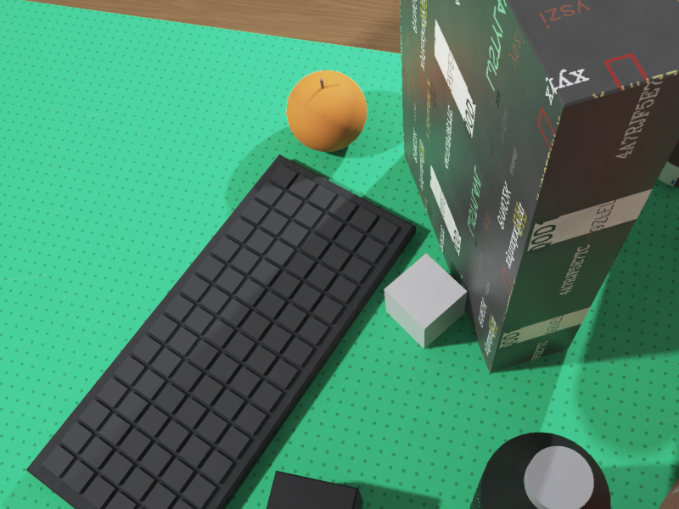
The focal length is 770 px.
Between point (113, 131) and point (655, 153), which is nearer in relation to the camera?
point (655, 153)

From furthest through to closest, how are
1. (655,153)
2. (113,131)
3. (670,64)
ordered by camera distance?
(113,131), (655,153), (670,64)

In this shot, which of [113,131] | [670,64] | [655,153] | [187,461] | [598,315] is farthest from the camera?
[113,131]

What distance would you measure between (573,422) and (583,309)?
0.094m

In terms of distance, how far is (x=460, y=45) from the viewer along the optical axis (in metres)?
0.374

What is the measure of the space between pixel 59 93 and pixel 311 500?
0.441 meters

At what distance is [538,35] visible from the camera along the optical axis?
0.284 m

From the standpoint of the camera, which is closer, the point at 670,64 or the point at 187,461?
the point at 670,64

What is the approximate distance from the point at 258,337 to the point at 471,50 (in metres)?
0.275

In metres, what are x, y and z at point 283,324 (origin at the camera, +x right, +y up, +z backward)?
(-0.040, -0.051, -0.555)

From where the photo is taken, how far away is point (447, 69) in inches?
16.20

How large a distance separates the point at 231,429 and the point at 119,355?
104 millimetres

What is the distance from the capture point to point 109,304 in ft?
1.947

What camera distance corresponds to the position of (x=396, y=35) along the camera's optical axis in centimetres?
147.8

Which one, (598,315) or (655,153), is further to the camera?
(598,315)

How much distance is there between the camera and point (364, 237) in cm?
58.4

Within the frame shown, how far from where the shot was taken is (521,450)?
1.296ft

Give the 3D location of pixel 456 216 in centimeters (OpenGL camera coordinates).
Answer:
(7.6, 2.5, -50.0)

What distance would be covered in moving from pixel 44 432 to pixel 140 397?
0.077 meters

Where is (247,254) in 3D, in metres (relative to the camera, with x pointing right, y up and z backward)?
(-0.070, 0.000, -0.583)

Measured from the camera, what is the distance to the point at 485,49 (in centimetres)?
33.8

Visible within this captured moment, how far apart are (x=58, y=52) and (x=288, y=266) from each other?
1.081 feet

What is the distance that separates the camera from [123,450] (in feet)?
1.719
